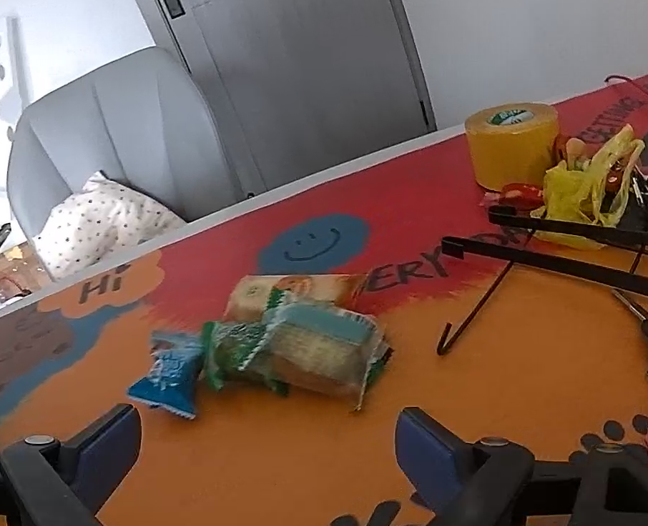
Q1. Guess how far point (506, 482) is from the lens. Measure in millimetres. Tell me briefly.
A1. About 79 mm from the camera.

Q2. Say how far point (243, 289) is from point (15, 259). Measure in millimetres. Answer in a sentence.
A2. My estimate is 1663 mm.

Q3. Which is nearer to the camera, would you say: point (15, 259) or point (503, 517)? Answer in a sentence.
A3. Point (503, 517) is in front.

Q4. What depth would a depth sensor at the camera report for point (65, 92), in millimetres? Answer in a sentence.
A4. It's 1006 mm away.

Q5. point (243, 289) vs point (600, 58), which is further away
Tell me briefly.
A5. point (600, 58)

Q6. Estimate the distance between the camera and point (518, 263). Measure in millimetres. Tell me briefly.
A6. Depth: 335 mm.

